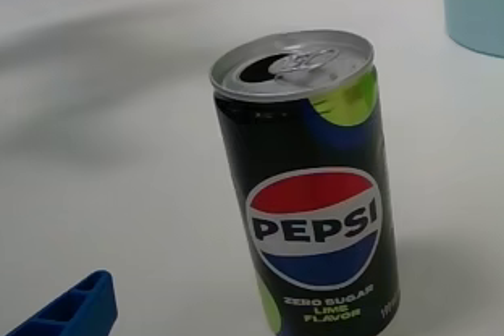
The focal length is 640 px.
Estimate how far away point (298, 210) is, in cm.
19.4
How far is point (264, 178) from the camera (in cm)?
19.0
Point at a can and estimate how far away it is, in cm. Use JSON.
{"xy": [304, 142], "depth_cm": 18.3}
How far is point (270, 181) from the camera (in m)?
0.190
